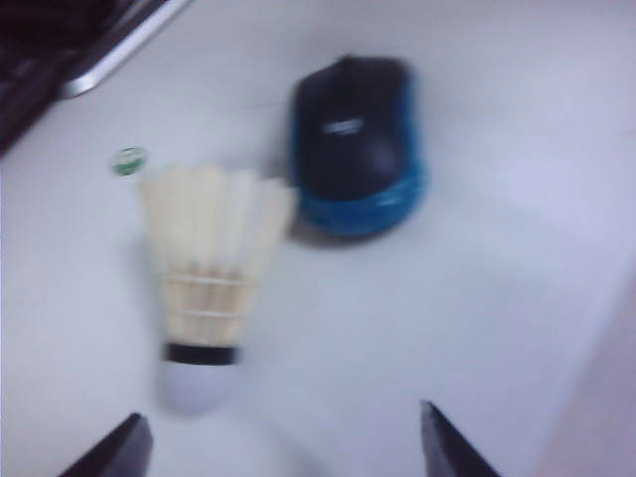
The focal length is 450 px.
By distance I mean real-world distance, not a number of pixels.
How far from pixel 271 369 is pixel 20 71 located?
0.24 metres

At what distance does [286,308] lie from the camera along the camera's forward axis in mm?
184

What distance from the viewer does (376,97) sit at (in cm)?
17.8

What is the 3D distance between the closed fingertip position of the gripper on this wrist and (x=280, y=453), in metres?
0.07

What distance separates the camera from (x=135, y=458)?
89 mm

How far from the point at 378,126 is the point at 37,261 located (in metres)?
0.18

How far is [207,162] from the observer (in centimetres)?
23.3

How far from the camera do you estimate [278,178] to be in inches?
8.55

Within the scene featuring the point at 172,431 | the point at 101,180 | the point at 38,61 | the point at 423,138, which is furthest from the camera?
the point at 38,61

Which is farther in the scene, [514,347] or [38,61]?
[38,61]

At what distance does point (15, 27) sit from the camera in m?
0.29

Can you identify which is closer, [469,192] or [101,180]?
[469,192]

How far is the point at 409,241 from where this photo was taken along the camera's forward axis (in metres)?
0.18

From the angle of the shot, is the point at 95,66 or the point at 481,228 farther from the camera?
the point at 95,66

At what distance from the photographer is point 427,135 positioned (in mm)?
207

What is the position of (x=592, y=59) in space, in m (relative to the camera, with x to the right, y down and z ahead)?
(0.120, -0.082, 0.204)

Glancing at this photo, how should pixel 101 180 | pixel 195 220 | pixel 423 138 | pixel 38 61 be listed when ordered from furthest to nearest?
pixel 38 61 → pixel 101 180 → pixel 423 138 → pixel 195 220

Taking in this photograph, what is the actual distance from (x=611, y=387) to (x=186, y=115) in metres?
0.23

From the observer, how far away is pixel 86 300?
0.21m

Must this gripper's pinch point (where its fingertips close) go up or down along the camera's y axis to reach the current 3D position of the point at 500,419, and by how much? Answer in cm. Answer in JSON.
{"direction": "down", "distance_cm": 2.0}

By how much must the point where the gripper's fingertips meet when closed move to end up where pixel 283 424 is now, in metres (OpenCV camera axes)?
(-0.006, 0.029, 0.068)

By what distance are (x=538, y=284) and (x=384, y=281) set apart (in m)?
0.06

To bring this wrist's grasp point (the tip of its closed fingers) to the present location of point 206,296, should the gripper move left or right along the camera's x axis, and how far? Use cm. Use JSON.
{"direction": "left", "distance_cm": 3.2}

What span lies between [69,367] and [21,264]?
0.232 feet

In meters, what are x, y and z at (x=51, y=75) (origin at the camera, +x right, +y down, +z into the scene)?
(-0.166, -0.099, 0.273)

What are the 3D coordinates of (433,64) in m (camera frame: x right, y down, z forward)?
(0.054, -0.088, 0.226)

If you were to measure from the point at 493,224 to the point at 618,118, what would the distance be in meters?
0.07
